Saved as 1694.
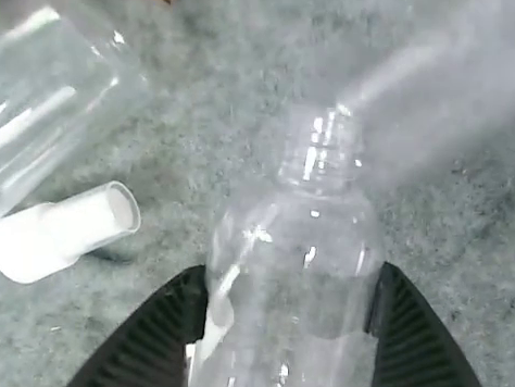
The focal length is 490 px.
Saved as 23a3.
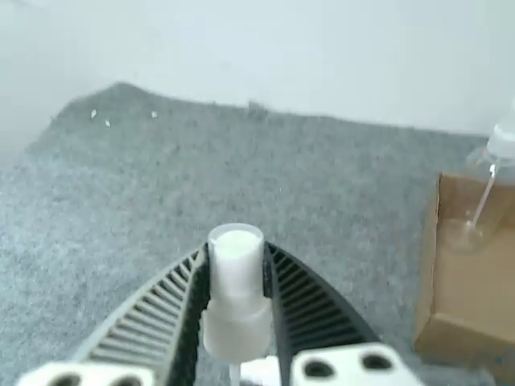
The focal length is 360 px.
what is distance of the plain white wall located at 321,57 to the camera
Approximately 46.0 cm.
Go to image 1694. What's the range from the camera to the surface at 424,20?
Approximately 16.5 cm.
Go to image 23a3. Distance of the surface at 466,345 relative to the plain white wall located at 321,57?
Approximately 35.5 cm.
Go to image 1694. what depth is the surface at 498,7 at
Approximately 16.2 cm.
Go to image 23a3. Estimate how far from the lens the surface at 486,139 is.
Approximately 45.4 cm.
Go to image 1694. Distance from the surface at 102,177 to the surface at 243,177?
Approximately 5.0 cm.
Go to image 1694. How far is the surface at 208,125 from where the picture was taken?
Approximately 17.5 cm.
